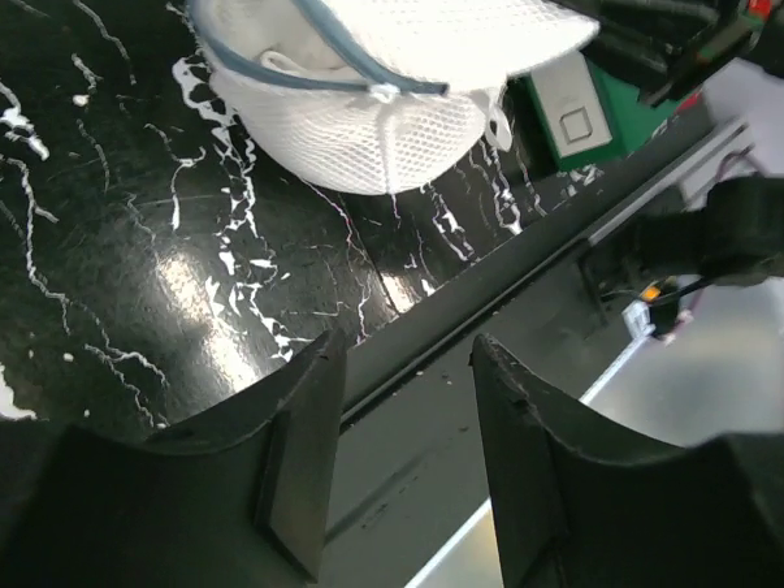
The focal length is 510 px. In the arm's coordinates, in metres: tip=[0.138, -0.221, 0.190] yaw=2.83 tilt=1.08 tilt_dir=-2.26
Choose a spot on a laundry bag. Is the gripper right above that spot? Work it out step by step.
Laundry bag: pixel (365, 73)
Where the gripper would land: (240, 335)
Gap right in the image ~ -0.006 m (measured in the arm's xy plane; from this camera angle, the point appears right of the landing spot)
Gap up in the image ~ 0.091 m
Image right, in the arm's axes = (cos(yaw), sin(yaw)) = (cos(2.83), sin(2.83)) = (-0.952, 0.307)
Image up, in the arm's axes = (-sin(yaw), cos(yaw)) = (-0.307, -0.952)
Move = gap right * image right + gap up * image up = -0.006 * (-0.952, 0.307) + 0.091 * (-0.307, -0.952) = (-0.022, -0.088) m
New position = tip + move = (0.138, -0.221) + (-0.022, -0.088) = (0.116, -0.309) m
Distance to move = sqrt((-0.022)**2 + (-0.088)**2) = 0.091 m
Lined up (within 0.02 m)? 0.091 >= 0.02, so no
